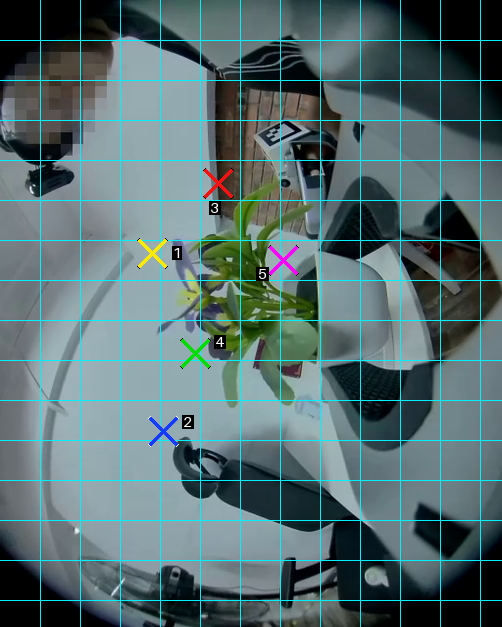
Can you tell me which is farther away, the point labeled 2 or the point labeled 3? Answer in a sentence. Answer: I'd go with the point labeled 3.
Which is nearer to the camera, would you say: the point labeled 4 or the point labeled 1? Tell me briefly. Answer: Looks like the point labeled 4.
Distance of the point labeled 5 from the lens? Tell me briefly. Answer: 869 millimetres or so.
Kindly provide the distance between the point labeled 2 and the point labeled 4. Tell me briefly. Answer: 395 millimetres
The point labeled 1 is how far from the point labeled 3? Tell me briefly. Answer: About 644 millimetres, straight-line.
